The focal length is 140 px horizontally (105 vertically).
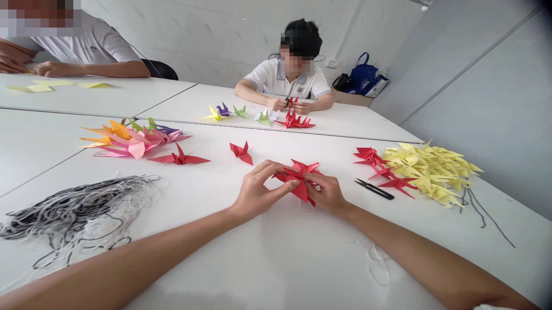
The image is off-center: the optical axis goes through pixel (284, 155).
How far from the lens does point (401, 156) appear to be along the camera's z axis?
472mm

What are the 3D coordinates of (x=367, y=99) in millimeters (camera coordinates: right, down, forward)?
(1064, -949, 1748)

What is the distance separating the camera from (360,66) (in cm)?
149.7

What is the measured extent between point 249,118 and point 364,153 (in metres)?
0.48

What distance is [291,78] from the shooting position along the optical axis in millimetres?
1005

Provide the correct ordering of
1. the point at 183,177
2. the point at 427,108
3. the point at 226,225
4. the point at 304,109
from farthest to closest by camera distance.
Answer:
1. the point at 427,108
2. the point at 304,109
3. the point at 183,177
4. the point at 226,225

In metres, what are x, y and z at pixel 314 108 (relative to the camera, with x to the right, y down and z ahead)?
(0.172, -0.359, 0.782)

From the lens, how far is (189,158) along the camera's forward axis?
1.099 ft

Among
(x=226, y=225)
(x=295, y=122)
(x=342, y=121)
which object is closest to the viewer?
(x=226, y=225)

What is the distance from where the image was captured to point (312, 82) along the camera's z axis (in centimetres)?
87.0

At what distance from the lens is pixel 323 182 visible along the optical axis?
247mm

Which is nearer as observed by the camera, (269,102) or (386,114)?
(269,102)

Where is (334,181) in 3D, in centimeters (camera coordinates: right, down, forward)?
(9.0, 6.5, 25.0)

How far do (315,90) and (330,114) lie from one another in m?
0.24

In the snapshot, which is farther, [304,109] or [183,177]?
[304,109]

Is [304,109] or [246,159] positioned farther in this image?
[304,109]

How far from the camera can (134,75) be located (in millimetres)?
740

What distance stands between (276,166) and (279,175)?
0.090 feet

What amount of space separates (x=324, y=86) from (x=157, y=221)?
41.39 inches

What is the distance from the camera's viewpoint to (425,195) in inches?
15.20

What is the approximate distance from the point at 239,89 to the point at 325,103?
51.3 cm

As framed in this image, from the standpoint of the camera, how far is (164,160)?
0.32m

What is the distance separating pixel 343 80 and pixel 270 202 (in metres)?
2.02
